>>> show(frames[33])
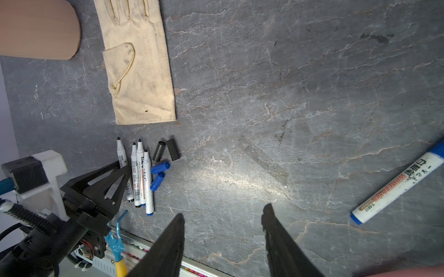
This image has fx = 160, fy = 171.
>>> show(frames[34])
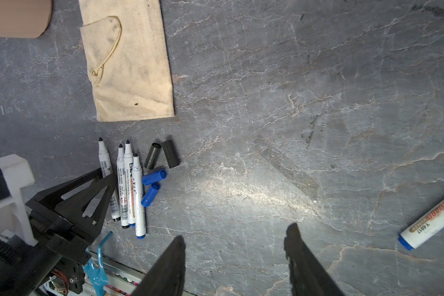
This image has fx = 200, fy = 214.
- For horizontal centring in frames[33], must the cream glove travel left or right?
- right
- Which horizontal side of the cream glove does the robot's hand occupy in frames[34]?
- right
